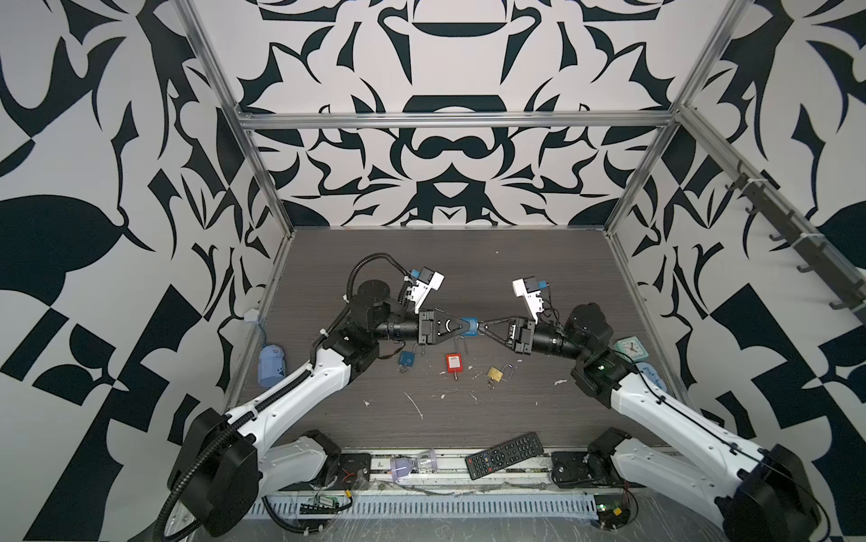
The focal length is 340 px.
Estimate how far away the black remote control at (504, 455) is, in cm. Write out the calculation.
True size: about 18.2 cm
Endpoints: (466, 470), (542, 440)
Apparent size = sqrt((542 - 466)^2 + (470 - 440)^2) = 82 px
Distance from the camera = focal length * true size / apparent size = 340 * 18.2 / 82 = 75.5 cm
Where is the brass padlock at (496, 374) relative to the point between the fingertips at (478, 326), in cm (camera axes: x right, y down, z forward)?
7.6, 16.6, 22.0
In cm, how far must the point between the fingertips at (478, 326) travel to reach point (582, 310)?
19.5
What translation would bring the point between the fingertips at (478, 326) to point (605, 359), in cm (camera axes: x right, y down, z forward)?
21.6, 4.5, -7.3
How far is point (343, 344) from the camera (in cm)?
58.7
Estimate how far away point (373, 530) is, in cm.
68.8
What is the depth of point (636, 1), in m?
0.761
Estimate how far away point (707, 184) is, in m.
0.853
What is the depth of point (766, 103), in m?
0.710
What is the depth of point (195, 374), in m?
0.624
